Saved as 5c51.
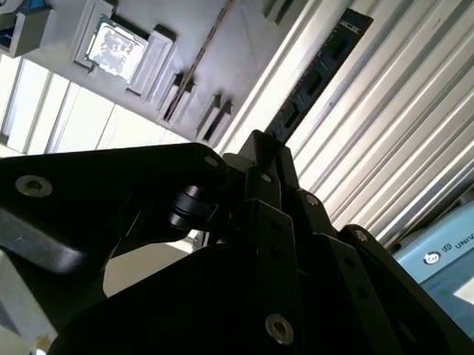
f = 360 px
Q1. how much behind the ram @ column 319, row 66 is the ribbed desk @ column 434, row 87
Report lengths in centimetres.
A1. 16.3 cm

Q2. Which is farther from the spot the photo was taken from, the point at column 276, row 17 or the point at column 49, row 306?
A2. The point at column 276, row 17

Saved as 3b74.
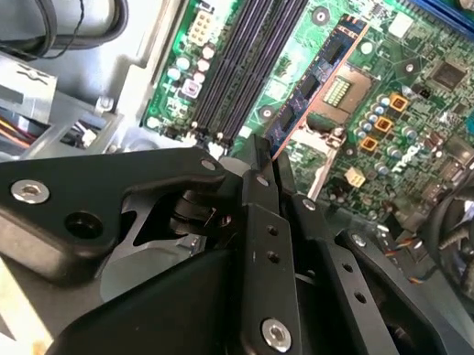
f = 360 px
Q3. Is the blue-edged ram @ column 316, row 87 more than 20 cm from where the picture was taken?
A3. No

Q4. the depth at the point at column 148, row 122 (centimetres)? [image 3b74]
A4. 27.1 cm

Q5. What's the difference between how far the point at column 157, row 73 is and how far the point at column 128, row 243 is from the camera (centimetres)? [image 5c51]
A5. 19.3 cm

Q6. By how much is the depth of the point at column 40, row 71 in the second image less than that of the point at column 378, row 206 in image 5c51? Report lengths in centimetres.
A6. 16.2 cm

